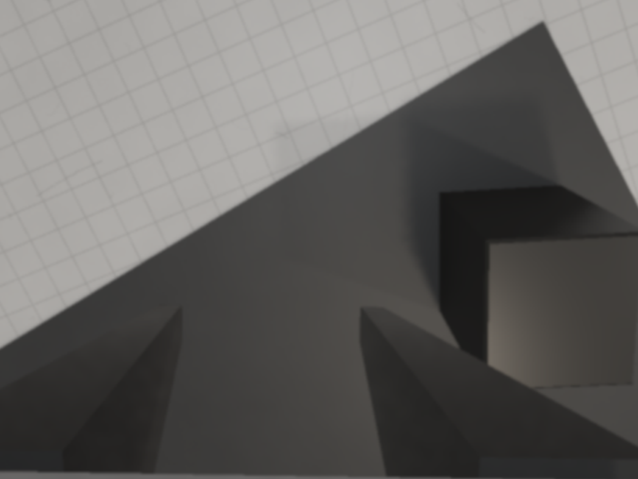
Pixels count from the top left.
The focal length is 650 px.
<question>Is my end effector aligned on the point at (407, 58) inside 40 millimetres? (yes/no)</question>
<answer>no</answer>
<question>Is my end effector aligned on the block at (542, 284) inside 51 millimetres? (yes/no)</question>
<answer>no</answer>
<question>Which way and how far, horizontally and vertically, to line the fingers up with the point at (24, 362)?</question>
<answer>left 113 millimetres, down 85 millimetres</answer>
